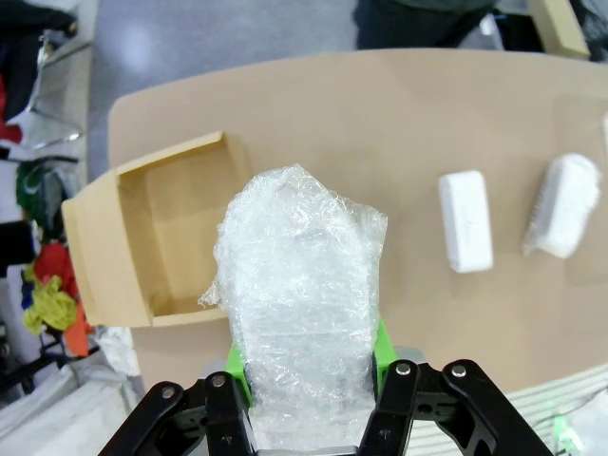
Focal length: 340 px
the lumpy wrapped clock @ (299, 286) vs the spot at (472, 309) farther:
the spot at (472, 309)
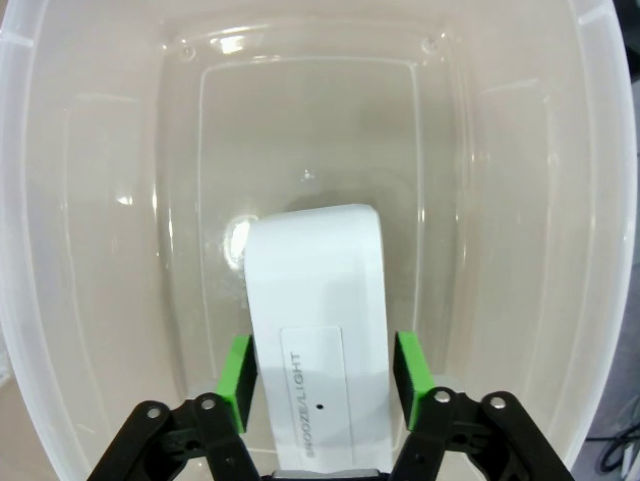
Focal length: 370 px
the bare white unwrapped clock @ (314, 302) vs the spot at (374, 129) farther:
the spot at (374, 129)
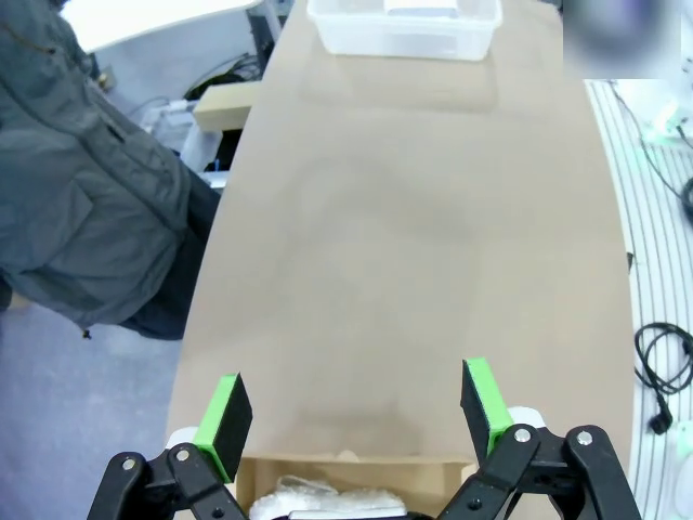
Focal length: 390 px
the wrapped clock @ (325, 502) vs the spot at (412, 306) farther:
the spot at (412, 306)
